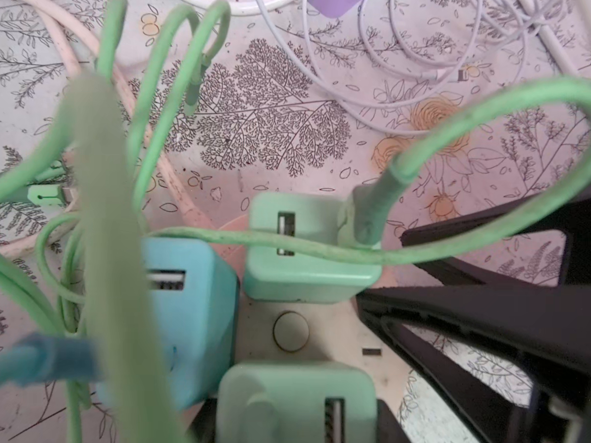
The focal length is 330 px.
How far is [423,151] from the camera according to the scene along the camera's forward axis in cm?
6.2

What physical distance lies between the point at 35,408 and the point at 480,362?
0.203 meters

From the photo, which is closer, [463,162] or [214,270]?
[214,270]

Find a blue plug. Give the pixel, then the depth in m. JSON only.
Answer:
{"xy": [190, 317], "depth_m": 0.089}

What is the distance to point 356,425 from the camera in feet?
0.257

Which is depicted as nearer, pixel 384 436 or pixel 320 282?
pixel 384 436

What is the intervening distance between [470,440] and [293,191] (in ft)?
0.466

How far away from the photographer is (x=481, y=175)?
0.655 feet

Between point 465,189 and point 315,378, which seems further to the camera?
point 465,189

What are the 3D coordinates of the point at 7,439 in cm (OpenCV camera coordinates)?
(-11.6, 8.2, 13.2)

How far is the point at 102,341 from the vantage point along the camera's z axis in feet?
0.118

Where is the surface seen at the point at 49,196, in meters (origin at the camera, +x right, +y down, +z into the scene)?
(-0.118, -0.011, 0.160)

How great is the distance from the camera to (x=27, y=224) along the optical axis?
0.517ft

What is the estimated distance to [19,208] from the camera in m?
0.160

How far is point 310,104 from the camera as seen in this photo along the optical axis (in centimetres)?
19.9

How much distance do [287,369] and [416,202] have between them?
0.135 m

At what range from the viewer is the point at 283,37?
213 millimetres

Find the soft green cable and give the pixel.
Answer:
(109, 251)
